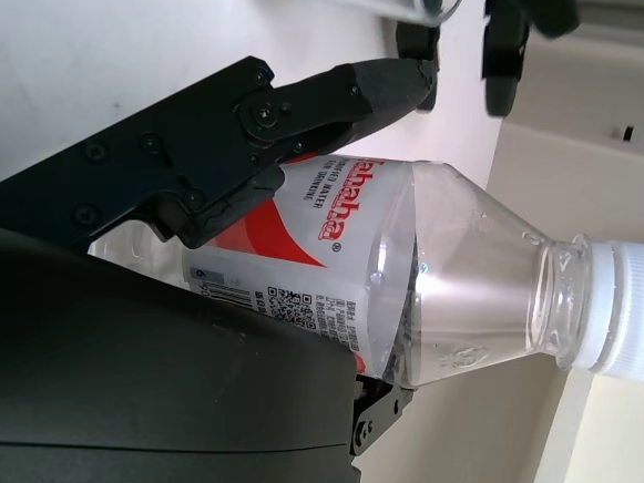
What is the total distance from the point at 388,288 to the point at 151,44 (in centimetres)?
12.7

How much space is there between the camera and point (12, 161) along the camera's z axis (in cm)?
13.0

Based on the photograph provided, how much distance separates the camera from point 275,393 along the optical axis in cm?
7.5

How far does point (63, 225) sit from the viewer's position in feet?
0.22

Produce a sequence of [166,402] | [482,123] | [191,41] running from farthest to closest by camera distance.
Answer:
[482,123] > [191,41] > [166,402]

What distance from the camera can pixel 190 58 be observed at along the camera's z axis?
0.17 meters

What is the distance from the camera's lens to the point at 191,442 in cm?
6.2

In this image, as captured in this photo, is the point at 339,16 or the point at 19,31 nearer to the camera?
the point at 19,31

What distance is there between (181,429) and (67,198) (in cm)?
3.9

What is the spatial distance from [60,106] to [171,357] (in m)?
0.11

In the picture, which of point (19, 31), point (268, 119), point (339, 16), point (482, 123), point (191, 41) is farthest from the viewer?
point (482, 123)

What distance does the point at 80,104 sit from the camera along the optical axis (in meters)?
0.14

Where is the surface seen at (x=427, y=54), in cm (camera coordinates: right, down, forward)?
(6.8, -12.1, 27.9)

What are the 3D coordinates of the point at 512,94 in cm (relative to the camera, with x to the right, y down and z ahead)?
(12.7, -9.8, 28.6)

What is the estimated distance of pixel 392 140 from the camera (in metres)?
0.36

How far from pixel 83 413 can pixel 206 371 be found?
1.7 centimetres

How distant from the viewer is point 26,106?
0.418ft

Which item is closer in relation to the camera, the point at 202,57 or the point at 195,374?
the point at 195,374

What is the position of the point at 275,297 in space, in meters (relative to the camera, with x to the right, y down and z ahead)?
(-0.011, 0.013, 0.099)

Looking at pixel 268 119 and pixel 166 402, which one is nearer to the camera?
pixel 166 402

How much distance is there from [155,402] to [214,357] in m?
0.01

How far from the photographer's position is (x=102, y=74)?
143mm
